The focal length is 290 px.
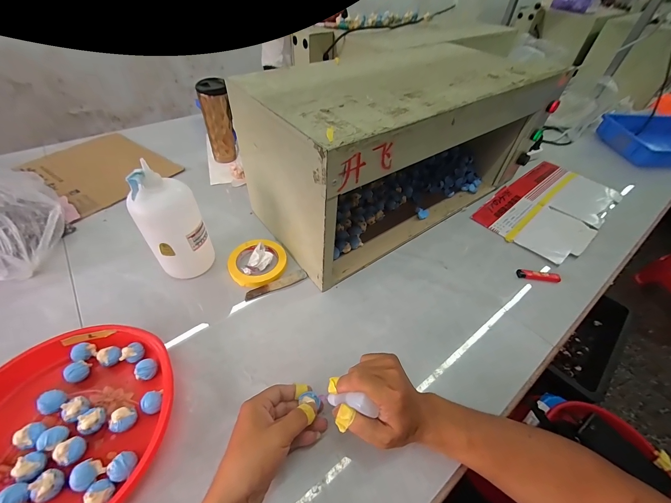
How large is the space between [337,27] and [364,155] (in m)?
0.591

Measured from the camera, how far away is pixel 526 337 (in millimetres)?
487

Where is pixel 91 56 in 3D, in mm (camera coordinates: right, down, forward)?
(-1290, -1035, 1516)

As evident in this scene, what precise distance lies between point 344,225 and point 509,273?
0.348 m

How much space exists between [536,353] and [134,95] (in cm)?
226.3

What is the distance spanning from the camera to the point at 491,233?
645mm

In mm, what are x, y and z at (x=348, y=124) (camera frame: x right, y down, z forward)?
(17, -165, 372)

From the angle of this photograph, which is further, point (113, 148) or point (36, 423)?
point (113, 148)

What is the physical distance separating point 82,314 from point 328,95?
1.758ft

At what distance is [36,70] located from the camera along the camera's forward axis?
1390mm

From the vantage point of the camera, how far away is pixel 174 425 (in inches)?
14.68

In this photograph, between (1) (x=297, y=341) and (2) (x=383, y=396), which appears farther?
(1) (x=297, y=341)

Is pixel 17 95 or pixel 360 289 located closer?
pixel 360 289

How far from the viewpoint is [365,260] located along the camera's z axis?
572 mm

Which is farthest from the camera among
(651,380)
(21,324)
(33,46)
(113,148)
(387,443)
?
(33,46)

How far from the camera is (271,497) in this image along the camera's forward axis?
13.23 inches

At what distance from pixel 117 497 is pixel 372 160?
1.590ft

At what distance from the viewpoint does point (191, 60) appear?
176.6 cm

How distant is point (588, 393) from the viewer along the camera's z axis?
72.4cm

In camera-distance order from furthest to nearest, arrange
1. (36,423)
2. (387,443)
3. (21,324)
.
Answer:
(21,324)
(36,423)
(387,443)

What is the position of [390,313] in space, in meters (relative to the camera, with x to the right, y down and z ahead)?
(0.096, 0.109, 0.503)

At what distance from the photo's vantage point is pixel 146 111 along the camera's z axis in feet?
5.846

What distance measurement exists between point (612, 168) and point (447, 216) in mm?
685
